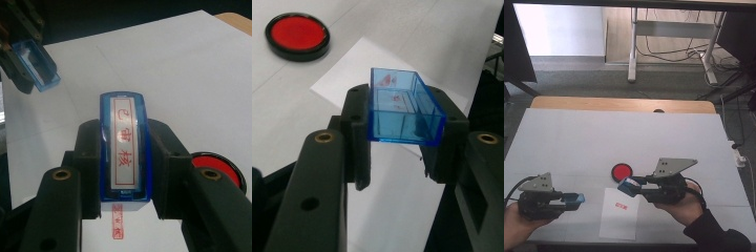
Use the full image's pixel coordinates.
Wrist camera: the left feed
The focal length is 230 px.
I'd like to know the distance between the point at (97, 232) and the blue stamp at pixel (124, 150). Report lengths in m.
0.166 meters
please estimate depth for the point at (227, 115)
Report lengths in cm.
33.7 centimeters
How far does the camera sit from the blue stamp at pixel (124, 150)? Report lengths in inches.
3.6 inches
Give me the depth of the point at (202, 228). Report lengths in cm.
6.8 centimeters
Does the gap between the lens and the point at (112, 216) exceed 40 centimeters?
nope
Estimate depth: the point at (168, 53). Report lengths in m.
0.451 meters
